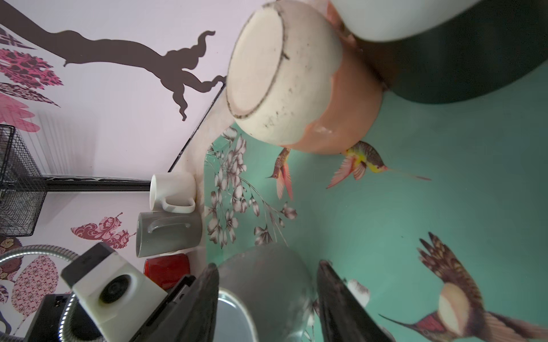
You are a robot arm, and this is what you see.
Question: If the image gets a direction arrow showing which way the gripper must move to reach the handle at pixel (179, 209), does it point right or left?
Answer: left

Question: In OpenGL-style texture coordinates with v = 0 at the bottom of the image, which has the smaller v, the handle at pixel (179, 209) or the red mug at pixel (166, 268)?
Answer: the red mug

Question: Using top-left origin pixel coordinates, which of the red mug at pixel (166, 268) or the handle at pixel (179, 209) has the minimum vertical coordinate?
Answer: the handle

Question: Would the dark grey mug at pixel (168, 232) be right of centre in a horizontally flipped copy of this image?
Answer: yes

